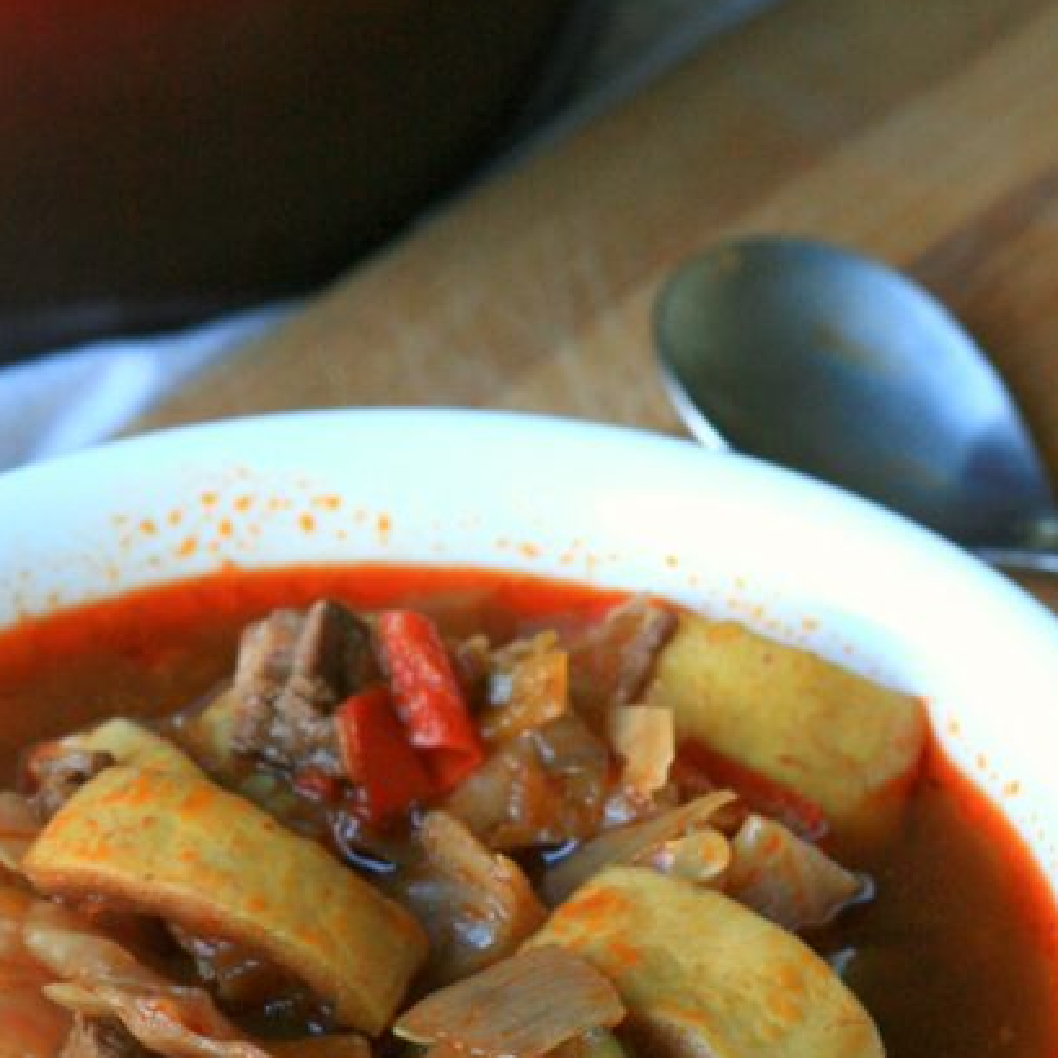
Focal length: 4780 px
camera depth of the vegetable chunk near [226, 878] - 18.5 in
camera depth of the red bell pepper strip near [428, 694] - 19.6 in
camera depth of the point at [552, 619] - 20.5 in
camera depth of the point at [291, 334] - 24.4 in
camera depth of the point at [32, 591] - 20.6 in
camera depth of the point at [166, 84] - 23.0 in
